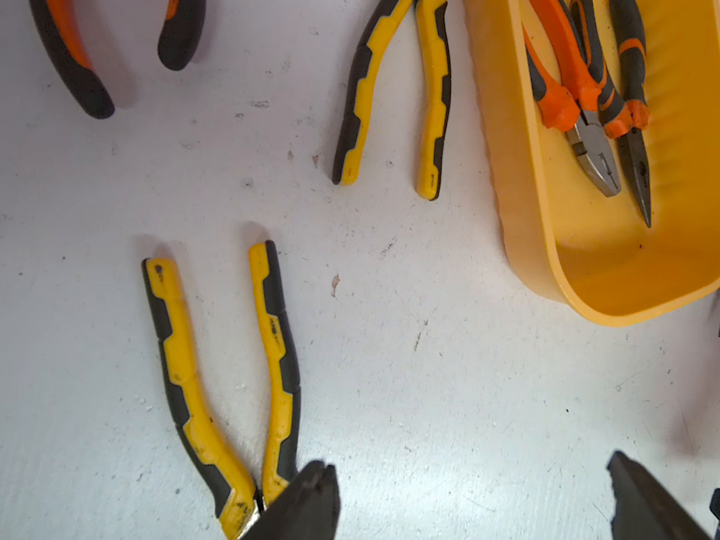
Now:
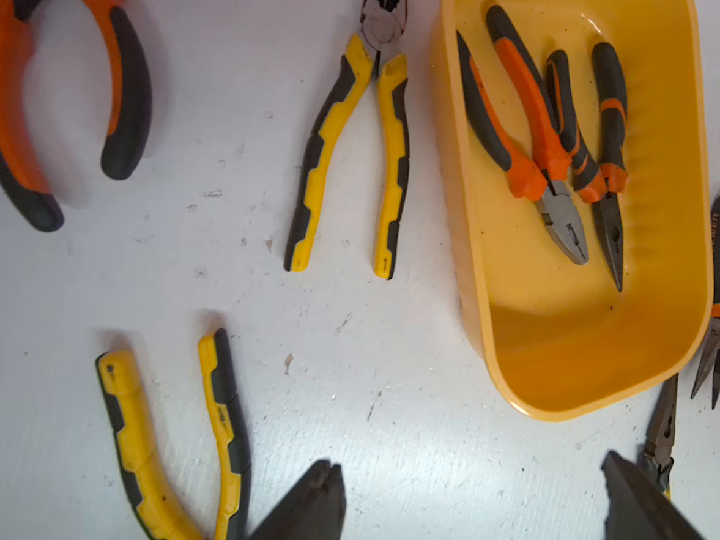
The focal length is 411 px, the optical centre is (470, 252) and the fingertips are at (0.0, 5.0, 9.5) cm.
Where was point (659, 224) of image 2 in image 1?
[684, 157]
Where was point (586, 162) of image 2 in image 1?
[613, 96]
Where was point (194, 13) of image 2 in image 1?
out of view
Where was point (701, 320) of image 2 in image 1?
out of view
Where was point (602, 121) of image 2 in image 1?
[621, 62]
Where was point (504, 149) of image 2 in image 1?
[540, 76]
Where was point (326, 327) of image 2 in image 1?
[371, 249]
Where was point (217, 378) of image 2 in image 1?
[269, 287]
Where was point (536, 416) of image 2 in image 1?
[595, 319]
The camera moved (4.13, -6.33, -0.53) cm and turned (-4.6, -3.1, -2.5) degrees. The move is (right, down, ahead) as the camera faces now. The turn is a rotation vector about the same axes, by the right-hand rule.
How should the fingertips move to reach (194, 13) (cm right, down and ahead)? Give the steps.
In image 1: out of view, so can't triangulate
Depth by eye ≈ 20.4 cm
Right of the camera ≈ -13.7 cm
Down from the camera ≈ -11.1 cm
From the fingertips = (right, down, depth) - fingertips = (-13.7, -11.1, 20.4) - (0.0, 5.0, 9.5) = (-13.7, -16.1, 10.9) cm
Between the fingers? no
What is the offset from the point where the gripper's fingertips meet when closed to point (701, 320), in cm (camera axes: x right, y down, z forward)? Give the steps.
In image 1: out of view, so can't triangulate
Depth by eye ≈ 26.7 cm
Right of the camera ≈ 15.1 cm
Down from the camera ≈ 4.2 cm
From the fingertips = (right, down, depth) - fingertips = (15.1, 4.2, 26.7) - (0.0, 5.0, 9.5) = (15.1, -0.8, 17.2) cm
Between the fingers? no
